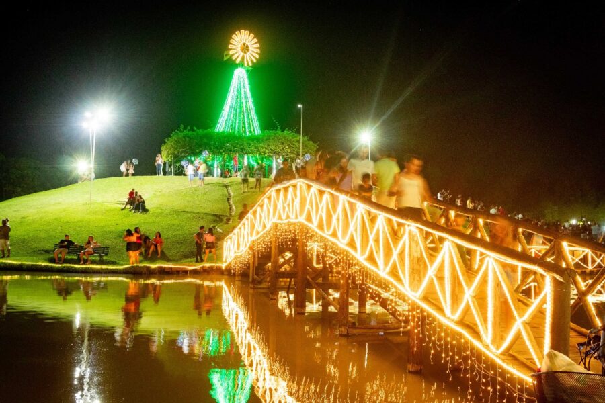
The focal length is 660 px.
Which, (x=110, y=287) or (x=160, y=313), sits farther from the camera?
(x=110, y=287)

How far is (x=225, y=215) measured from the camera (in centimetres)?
3838

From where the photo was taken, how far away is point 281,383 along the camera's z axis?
930 centimetres

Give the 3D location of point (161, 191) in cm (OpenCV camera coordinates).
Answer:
(-1012, -75, 4725)

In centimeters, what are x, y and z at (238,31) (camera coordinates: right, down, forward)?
(-551, -1471, 5697)

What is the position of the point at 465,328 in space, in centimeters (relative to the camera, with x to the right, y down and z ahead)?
(191, 149, 770)

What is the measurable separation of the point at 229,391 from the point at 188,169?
41144 millimetres

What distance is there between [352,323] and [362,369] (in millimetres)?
3114

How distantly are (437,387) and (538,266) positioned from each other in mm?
3856

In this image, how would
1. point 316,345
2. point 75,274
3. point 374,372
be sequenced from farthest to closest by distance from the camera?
1. point 75,274
2. point 316,345
3. point 374,372

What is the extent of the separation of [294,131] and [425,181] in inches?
2004

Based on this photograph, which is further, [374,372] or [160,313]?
[160,313]

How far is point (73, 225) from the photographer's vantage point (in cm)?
3600

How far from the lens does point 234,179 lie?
50844 mm

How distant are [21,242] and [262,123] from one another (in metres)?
38.4

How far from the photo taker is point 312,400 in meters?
8.39

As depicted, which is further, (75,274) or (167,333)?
(75,274)

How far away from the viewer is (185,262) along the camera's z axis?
28547 millimetres

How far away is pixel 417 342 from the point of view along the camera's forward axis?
10.1m

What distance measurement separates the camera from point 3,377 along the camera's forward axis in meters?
9.48

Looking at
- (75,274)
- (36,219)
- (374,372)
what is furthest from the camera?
(36,219)

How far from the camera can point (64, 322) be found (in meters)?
14.2

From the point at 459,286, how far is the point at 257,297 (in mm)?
9828
